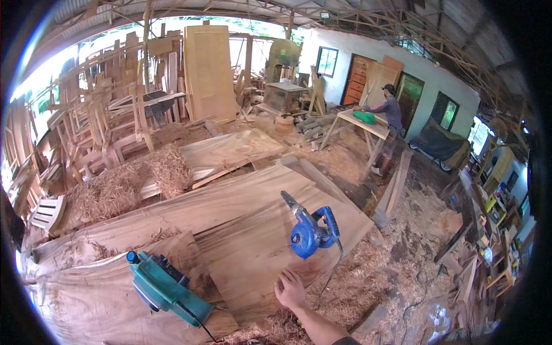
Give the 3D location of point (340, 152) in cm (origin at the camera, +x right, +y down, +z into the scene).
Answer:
(126.4, -43.0, 308.3)

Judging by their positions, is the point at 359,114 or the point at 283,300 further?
the point at 359,114

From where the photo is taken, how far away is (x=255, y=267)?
61.5 cm

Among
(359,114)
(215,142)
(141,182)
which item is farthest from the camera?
(359,114)

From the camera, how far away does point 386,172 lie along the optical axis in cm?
292.4

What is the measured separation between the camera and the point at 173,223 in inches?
27.17

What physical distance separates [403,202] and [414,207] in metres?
0.313

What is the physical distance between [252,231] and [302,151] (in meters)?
2.497

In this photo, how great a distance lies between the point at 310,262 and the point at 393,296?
157.4 cm

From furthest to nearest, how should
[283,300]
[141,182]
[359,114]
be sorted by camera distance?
[359,114] > [141,182] > [283,300]

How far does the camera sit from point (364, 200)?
96.21 inches

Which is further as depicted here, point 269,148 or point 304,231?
point 269,148

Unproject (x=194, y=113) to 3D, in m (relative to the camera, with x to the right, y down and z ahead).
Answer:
(-1.532, -1.209, 3.089)

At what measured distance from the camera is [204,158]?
1105 millimetres

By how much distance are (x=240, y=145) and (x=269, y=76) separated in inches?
105.22

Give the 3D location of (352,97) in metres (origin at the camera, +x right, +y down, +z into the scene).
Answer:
(2.964, -2.884, 5.610)

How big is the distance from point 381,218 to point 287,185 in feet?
5.444

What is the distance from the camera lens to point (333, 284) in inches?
53.03

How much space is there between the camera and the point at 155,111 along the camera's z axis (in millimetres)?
2704

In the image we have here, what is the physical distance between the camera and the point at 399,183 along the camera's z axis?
241.0 centimetres

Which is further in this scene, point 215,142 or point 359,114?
point 359,114

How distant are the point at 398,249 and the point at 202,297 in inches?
89.32

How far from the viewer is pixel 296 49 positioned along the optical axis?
263.9cm
